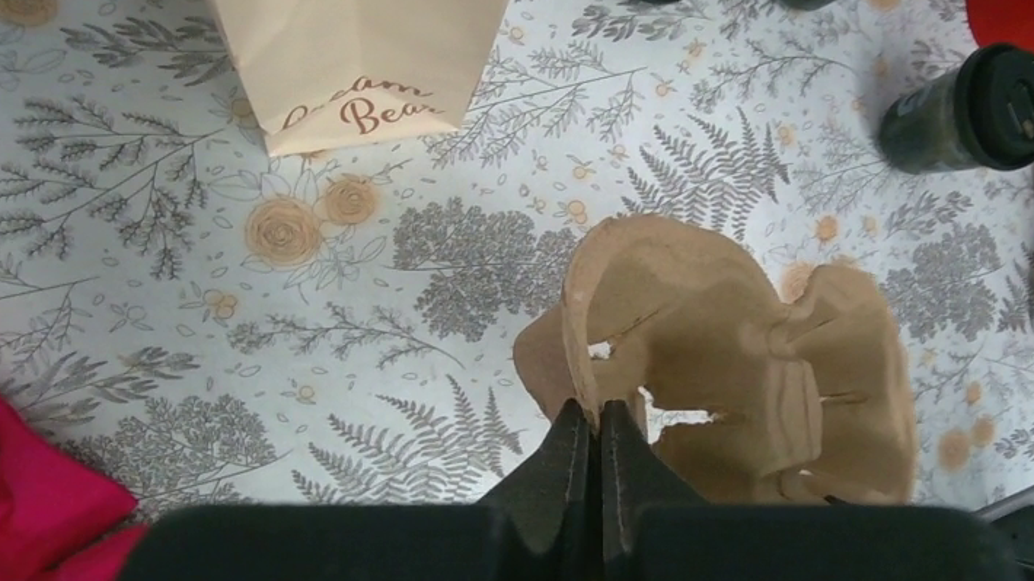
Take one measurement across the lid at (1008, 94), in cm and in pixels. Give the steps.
Actual span ~ 8.5 cm
Edges: (1008, 44), (1008, 169)
Span in pixels = 169 - 44 = 125 px
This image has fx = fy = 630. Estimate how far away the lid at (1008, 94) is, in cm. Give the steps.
Depth = focal length * actual span / span in pixels = 630 * 8.5 / 125 = 42.8 cm
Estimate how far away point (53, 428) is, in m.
0.321
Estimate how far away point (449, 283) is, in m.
0.395
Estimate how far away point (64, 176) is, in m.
0.320
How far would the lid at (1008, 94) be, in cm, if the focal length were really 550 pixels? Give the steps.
Depth = focal length * actual span / span in pixels = 550 * 8.5 / 125 = 37.4 cm
